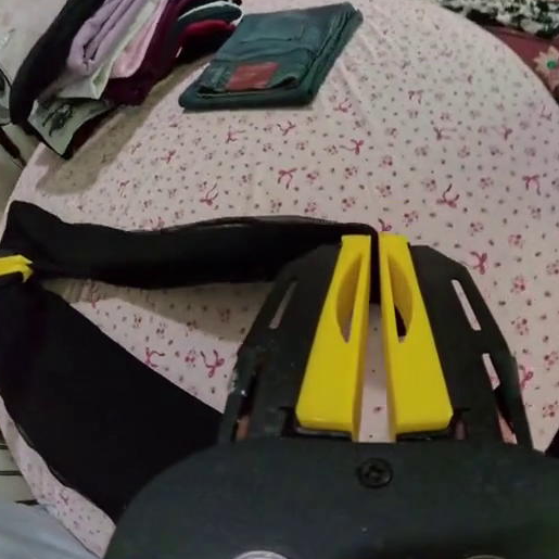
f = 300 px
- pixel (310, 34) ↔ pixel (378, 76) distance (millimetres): 165
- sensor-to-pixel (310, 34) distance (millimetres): 426
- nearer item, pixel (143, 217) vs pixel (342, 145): pixel (342, 145)
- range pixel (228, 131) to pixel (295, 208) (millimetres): 192
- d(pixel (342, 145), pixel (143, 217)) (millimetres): 301
